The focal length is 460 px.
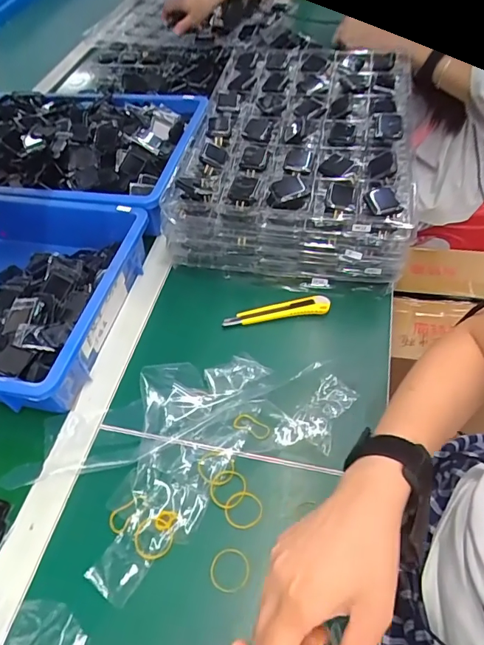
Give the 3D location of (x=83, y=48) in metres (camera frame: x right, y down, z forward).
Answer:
(-0.391, -0.677, 1.130)

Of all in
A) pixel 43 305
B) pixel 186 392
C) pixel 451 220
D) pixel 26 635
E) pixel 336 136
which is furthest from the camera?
pixel 451 220

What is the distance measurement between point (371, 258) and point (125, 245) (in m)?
0.302

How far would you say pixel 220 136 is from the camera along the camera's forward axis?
62.8 cm

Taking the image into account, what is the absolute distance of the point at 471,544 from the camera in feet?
1.439

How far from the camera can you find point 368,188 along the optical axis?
567 millimetres

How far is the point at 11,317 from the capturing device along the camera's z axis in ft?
1.769

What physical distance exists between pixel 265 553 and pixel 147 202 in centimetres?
44.7

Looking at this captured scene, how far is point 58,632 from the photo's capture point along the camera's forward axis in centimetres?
38.1

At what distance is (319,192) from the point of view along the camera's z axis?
1.857 feet

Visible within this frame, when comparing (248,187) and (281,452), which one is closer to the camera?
(281,452)

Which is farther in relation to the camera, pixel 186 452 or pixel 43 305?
pixel 43 305

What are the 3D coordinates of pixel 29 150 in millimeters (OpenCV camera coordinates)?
(-321, -259, 690)

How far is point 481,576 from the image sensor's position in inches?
16.05

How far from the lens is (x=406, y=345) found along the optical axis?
0.903 metres

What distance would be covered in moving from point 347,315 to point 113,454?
34.1cm

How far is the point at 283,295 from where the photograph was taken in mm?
607

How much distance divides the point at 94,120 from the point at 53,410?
1.501 ft

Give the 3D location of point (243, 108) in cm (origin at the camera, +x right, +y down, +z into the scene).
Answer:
(0.3, -33.0, 70.5)

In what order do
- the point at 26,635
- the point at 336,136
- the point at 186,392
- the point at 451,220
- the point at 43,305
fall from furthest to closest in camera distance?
the point at 451,220
the point at 336,136
the point at 43,305
the point at 186,392
the point at 26,635

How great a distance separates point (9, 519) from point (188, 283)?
0.342 m

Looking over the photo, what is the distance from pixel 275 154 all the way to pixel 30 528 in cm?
51.9
